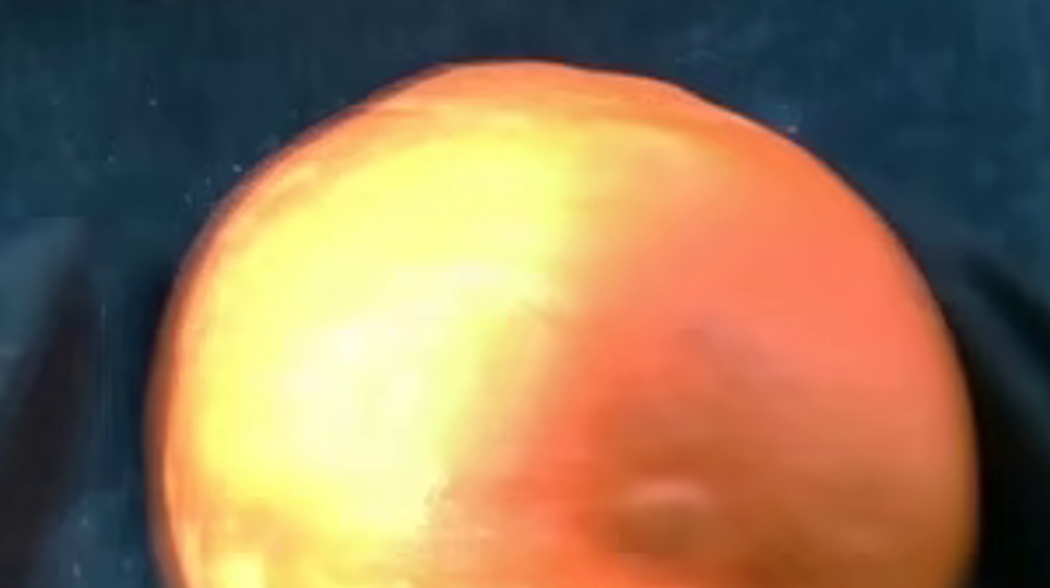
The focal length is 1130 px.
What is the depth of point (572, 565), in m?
0.074
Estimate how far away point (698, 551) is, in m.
0.075
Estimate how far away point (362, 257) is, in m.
0.081
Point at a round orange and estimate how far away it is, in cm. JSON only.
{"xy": [561, 414], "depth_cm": 7.5}
